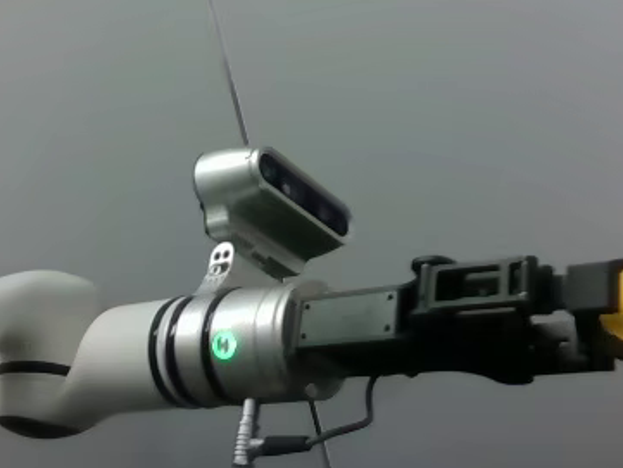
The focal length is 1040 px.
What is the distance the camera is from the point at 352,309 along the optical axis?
0.436 meters

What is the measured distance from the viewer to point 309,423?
70.8 centimetres

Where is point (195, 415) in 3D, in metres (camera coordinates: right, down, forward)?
(-0.076, 0.119, 0.692)

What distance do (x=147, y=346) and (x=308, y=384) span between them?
81 millimetres

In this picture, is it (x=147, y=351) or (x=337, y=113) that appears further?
(x=337, y=113)

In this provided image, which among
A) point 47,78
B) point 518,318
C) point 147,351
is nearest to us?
point 518,318

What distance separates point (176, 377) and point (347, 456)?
26.5cm

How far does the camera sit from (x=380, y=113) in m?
0.714

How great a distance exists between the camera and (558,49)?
74.0 cm

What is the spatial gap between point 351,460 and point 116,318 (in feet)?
0.857

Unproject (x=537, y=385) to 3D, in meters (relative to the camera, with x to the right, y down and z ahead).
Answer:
(0.157, 0.105, 0.739)

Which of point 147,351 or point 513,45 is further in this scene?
point 513,45

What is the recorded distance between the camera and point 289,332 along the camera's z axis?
0.447m

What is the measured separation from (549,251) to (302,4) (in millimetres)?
244

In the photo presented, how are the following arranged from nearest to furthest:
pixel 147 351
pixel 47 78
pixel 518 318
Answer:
1. pixel 518 318
2. pixel 147 351
3. pixel 47 78

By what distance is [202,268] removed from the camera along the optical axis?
27.26 inches

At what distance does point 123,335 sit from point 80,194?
0.201 meters

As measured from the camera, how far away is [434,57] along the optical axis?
720 mm

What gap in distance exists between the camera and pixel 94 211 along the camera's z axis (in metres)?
0.677

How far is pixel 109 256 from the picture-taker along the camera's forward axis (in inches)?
26.75

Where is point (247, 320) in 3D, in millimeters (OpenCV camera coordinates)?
(-28, 38, 459)

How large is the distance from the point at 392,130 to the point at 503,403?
0.204m

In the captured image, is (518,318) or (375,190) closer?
(518,318)
